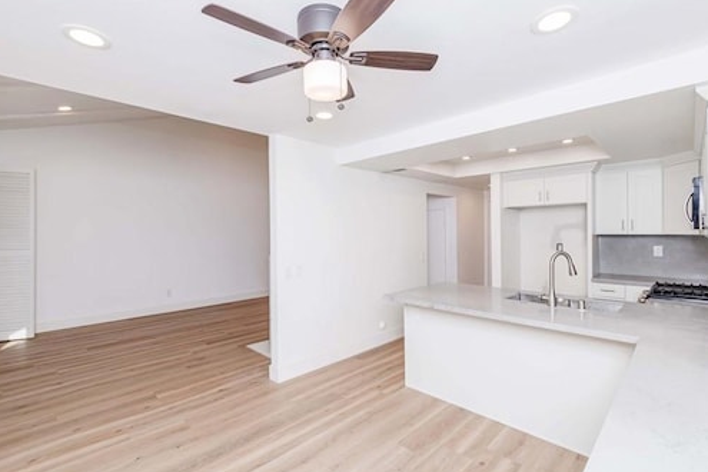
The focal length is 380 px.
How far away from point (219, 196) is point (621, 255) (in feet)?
21.0

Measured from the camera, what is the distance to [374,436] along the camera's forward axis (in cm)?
261

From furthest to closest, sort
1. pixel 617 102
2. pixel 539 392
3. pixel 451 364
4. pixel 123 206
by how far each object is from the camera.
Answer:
pixel 123 206, pixel 451 364, pixel 539 392, pixel 617 102

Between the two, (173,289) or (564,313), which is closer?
(564,313)

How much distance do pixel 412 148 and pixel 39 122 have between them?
4.84 meters

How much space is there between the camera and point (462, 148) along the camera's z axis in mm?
3245

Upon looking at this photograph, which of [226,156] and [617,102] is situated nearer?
[617,102]

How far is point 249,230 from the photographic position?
761 cm

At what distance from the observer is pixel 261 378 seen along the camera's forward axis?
3.66m

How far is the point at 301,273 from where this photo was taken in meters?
3.76

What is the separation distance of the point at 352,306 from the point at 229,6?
3336mm

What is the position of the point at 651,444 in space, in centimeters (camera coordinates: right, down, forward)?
(78, 54, 98)

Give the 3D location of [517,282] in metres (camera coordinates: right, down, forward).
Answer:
(2.22, 0.63, 5.07)

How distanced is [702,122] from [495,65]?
140cm

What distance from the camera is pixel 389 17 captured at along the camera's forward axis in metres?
1.57

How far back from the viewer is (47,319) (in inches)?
210

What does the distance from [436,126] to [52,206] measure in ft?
18.0

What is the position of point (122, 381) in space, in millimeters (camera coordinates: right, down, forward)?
(-2183, 1365, 3633)

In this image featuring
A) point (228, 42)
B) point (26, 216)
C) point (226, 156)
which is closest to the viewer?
point (228, 42)

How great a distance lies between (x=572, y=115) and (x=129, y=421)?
12.4 ft

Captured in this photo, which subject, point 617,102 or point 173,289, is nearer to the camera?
point 617,102

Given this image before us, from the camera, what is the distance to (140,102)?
257 cm

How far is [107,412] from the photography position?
3.02m
